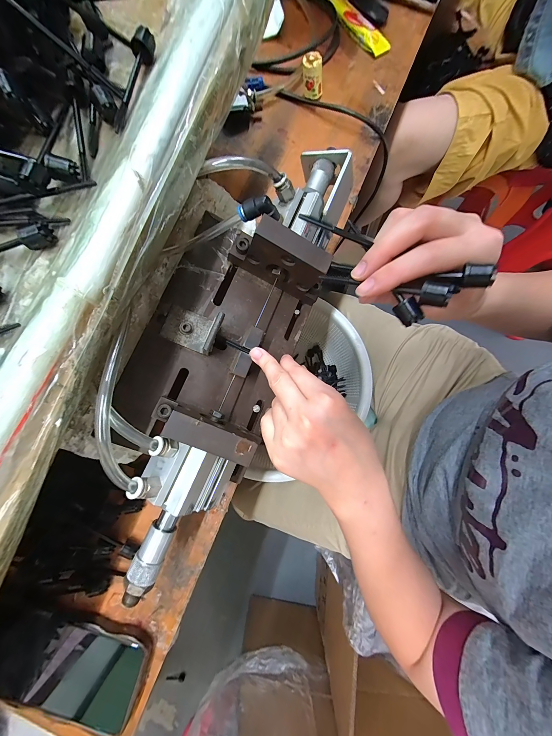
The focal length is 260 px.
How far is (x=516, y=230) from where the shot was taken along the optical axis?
1.075m

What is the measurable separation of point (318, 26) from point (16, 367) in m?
0.608

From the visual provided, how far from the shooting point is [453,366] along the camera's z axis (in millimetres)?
408

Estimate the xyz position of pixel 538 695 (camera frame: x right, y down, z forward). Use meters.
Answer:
(0.157, 0.196, 0.153)

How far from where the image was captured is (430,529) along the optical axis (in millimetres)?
316

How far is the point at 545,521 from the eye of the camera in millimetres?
185

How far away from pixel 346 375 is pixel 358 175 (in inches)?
13.59

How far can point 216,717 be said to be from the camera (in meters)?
0.542

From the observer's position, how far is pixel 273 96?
1.216ft

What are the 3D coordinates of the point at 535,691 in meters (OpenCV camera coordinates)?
(0.157, 0.195, 0.155)

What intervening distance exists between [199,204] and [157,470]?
0.896 feet

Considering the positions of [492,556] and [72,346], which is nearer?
[72,346]

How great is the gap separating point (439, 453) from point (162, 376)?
339mm

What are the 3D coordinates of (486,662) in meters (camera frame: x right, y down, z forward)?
(0.148, 0.208, 0.181)

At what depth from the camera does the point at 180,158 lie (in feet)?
0.621

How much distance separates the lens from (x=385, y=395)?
0.461 metres

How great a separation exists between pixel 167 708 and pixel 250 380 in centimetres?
126.7

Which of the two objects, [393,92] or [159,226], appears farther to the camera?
[393,92]

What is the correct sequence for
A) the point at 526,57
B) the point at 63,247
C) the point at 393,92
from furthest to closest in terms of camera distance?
the point at 526,57
the point at 393,92
the point at 63,247

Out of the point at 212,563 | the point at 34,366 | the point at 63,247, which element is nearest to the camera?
the point at 34,366

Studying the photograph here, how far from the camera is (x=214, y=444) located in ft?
0.635

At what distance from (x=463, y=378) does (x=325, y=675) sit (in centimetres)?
77.9
